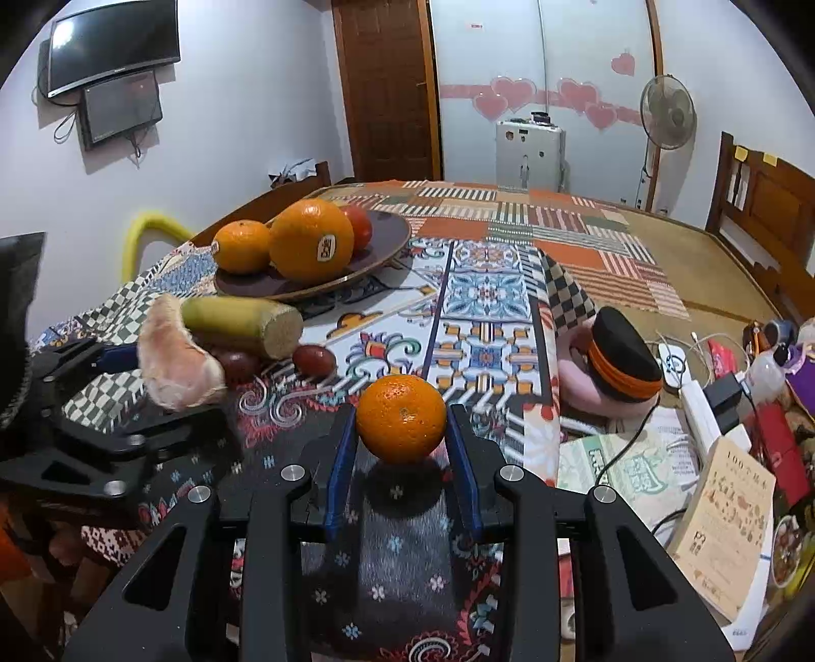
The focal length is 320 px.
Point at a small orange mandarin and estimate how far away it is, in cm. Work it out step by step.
Pixel: (401, 425)
Endpoints: (355, 419), (446, 419)
Size in pixels = 446 - 355 = 91 px
Physical size: about 3.2 cm
Distance from the camera = focal length * physical size / size in pixels = 320 * 3.2 / 91 = 11.3 cm
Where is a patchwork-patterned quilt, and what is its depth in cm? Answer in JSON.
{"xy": [489, 285], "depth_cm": 23.9}
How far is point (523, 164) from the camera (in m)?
1.40
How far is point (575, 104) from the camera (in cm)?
128.9
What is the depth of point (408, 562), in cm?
10.0
